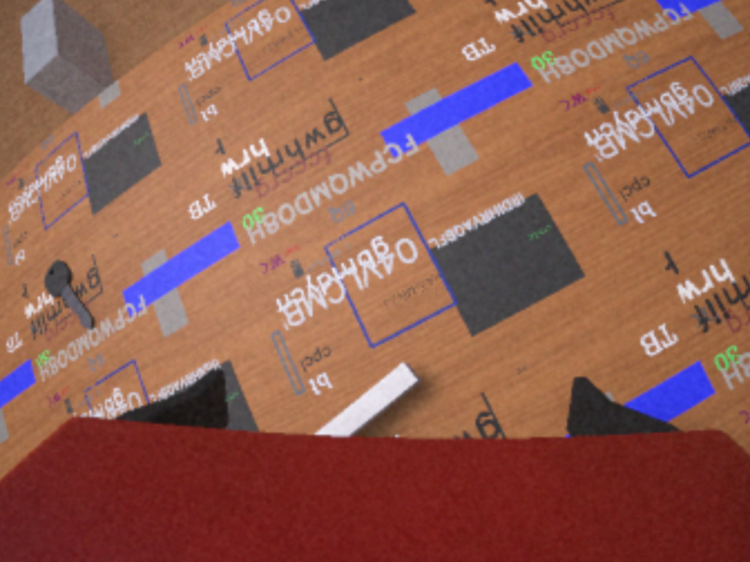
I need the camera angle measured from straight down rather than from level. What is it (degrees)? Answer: 19
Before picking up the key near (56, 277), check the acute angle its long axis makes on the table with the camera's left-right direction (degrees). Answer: 42
